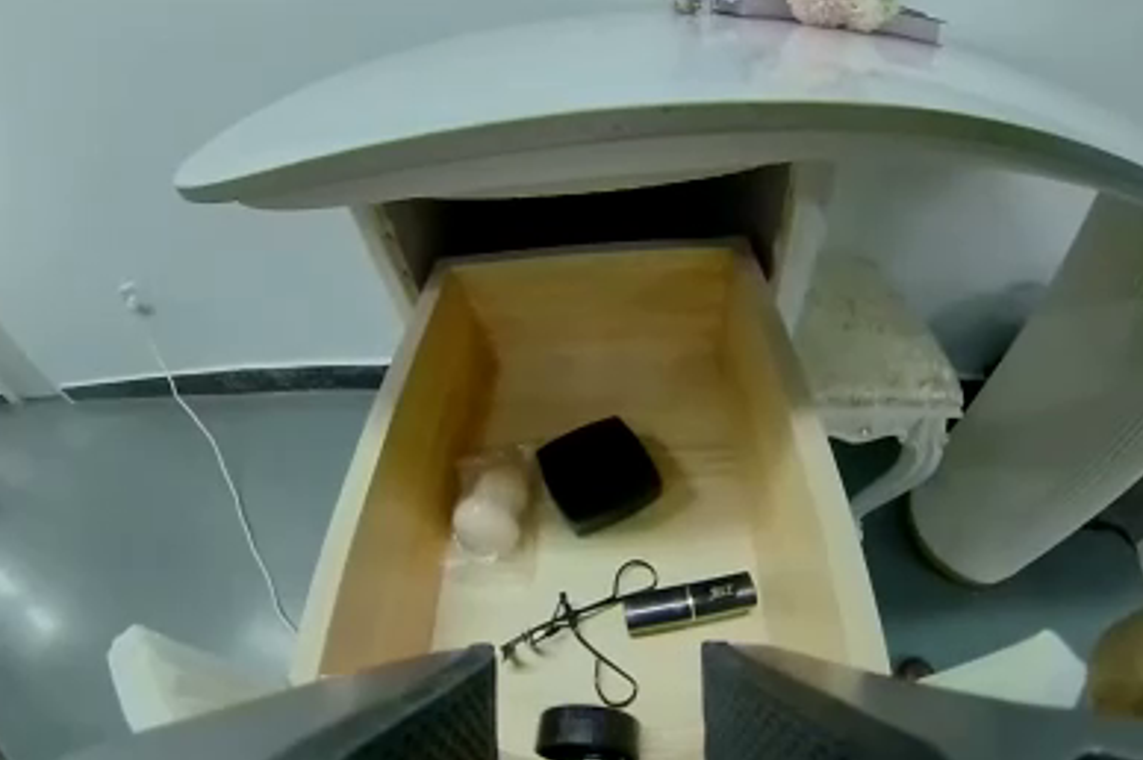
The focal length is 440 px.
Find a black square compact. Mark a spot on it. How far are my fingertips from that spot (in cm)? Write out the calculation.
Where the fingertips would meet: pixel (624, 641), depth ≈ 11.0 cm
Black square compact: pixel (602, 472), depth ≈ 28.3 cm
Forward = object depth - fingertip depth = 28.3 - 11.0 = 17.3 cm
Right of the fingertips ≈ -0.3 cm
Down from the fingertips ≈ -3.1 cm
Straight-line distance = √(forward² + right² + down²) = √(17.3² + (-0.3)² + (-3.1)²) = 17.6 cm
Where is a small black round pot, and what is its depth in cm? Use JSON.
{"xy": [587, 737], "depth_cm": 18.3}
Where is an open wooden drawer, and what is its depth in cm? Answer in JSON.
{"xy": [422, 449], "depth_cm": 24.8}
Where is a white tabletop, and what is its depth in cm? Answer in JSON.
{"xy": [625, 81], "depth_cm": 11.7}
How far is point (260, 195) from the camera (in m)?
0.117
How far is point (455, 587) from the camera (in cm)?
25.7
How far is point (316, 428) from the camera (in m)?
1.110
